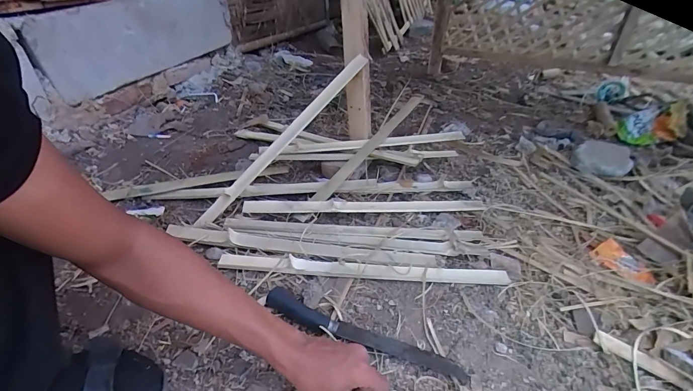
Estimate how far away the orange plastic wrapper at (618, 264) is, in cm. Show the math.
Endpoints: (604, 241), (654, 284)
Physical size ≈ 11.9 cm
Apparent size = √((654 - 604)² + (284 - 241)²) = 66 px
Focal length ≈ 350 px
Depth = focal length × physical size / apparent size = 350 × 11.9 / 66 = 63.1 cm
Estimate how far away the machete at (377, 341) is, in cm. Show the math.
Endpoints: (266, 295), (469, 382)
Physical size ≈ 31.5 cm
Apparent size = √((469 - 266)² + (382 - 295)²) = 221 px
Depth = focal length × physical size / apparent size = 350 × 31.5 / 221 = 49.9 cm
